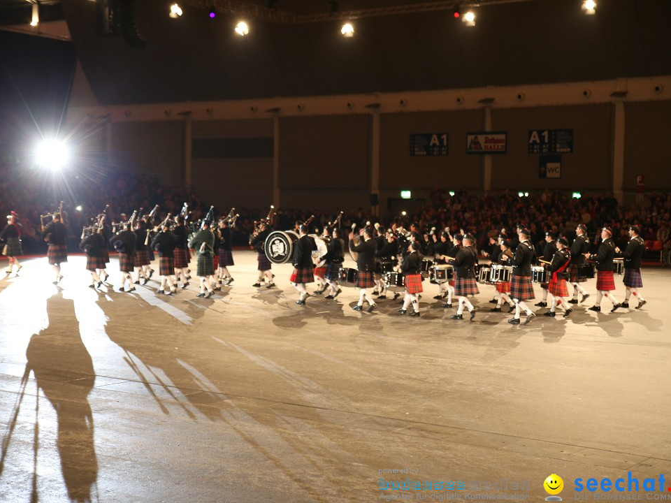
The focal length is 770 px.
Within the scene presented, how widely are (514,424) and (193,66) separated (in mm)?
31398

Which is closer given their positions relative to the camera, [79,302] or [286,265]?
[79,302]

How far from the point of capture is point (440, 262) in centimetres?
1580

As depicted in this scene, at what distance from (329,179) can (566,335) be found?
24.1m

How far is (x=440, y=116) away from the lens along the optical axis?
33136 millimetres

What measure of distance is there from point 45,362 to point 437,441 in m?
5.57

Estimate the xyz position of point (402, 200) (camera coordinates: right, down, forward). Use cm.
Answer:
(297, -225, 3431)

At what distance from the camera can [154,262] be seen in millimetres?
23981

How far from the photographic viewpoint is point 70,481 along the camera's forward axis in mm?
5651

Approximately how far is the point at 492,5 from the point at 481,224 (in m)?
8.09

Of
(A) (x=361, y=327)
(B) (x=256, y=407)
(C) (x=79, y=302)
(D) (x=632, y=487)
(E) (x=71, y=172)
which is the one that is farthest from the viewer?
(E) (x=71, y=172)

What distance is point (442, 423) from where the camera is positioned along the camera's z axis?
729cm

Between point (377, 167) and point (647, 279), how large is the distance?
16.0m

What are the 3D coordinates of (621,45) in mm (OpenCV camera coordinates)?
(10582, -7630, 28691)

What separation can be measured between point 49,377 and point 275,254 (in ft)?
28.0

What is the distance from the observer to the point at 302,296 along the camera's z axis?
1562 cm

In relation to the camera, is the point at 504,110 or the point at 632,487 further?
the point at 504,110

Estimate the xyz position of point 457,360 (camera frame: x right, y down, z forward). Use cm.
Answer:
(162, 145, 1027)

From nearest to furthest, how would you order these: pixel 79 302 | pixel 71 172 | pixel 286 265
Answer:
1. pixel 79 302
2. pixel 286 265
3. pixel 71 172

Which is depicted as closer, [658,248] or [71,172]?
[658,248]

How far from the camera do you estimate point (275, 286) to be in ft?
60.7

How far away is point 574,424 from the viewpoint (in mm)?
7286

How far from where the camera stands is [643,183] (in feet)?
96.4
